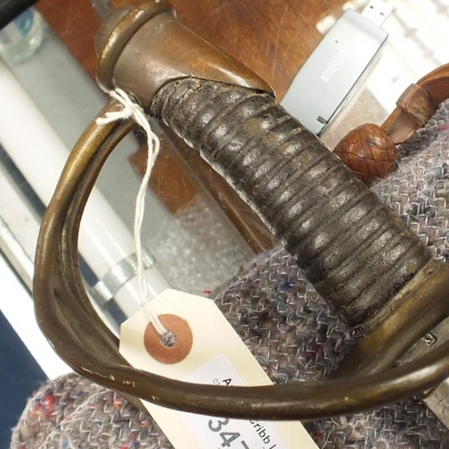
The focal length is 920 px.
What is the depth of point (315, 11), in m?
0.439
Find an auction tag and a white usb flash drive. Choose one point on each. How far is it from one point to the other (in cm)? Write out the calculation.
Auction tag: at (223, 442), depth ≈ 31.2 cm
White usb flash drive: at (336, 65), depth ≈ 39.1 cm
Gap across the image ≈ 14.9 cm
Depth gap = 39.1 − 31.2 = 7.9 cm
Straight-line distance = √(gap across the image² + depth gap²) = √(14.9² + 7.9²) = 16.9 cm
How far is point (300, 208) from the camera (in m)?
0.289
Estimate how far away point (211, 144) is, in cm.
29.8
